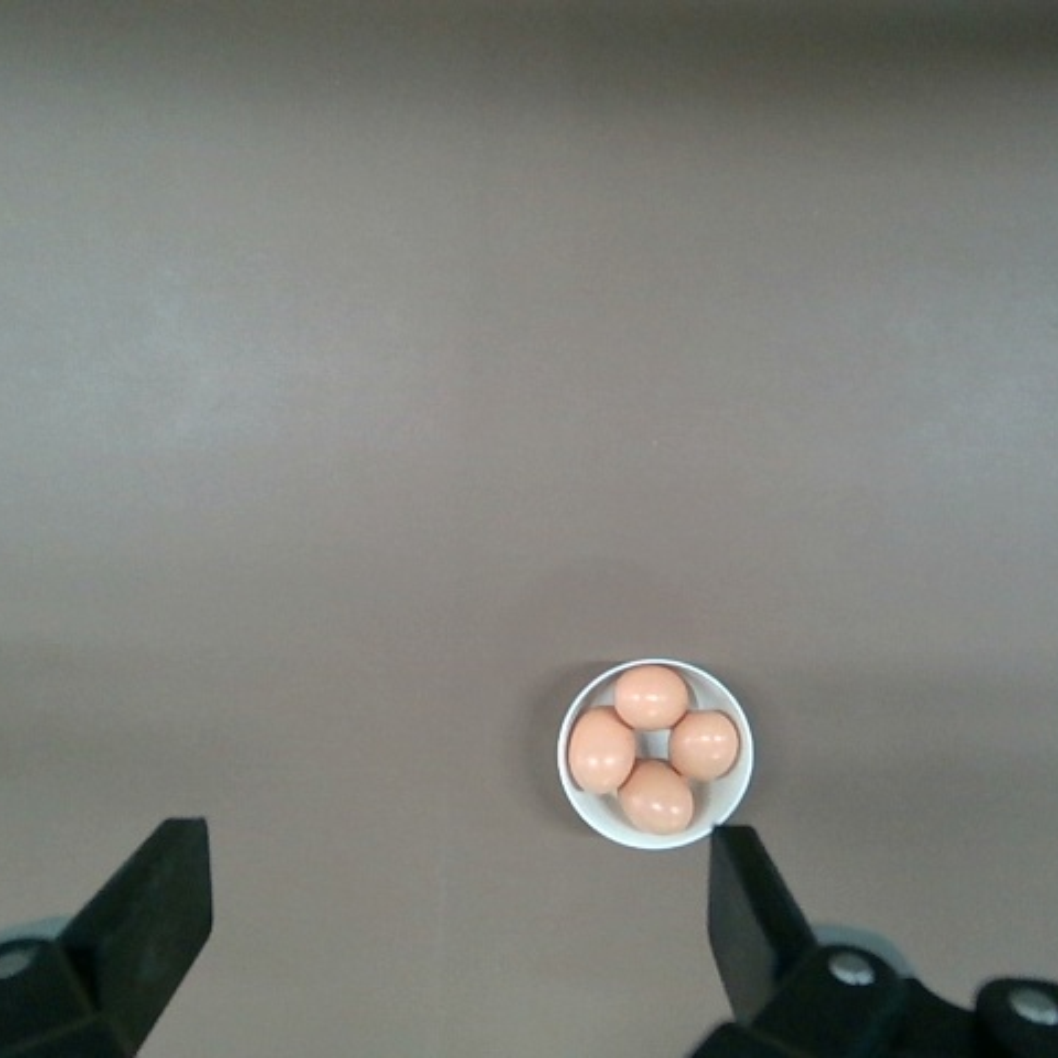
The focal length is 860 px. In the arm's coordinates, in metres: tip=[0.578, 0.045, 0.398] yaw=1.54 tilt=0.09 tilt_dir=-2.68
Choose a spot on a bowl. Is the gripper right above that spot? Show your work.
Bowl: pixel (565, 763)
Spot straight below the gripper: (527, 601)
Error right in the image ≈ 0.023 m
Error up in the image ≈ -0.096 m
Image right, in the arm's axes = (cos(yaw), sin(yaw)) = (cos(1.54), sin(1.54)) = (0.031, 1.000)
Image up, in the arm's axes = (-sin(yaw), cos(yaw)) = (-1.000, 0.031)
Move = error right × image right + error up × image up = 0.023 × (0.031, 1.000) + (-0.096) × (-1.000, 0.031) = (0.097, 0.020) m
New position = tip + move = (0.578, 0.045) + (0.097, 0.020) = (0.675, 0.065) m
Distance to move = √(0.097² + 0.020²) = 0.099 m
Lined up (within 0.02 m)? 0.099 ≥ 0.02, so no
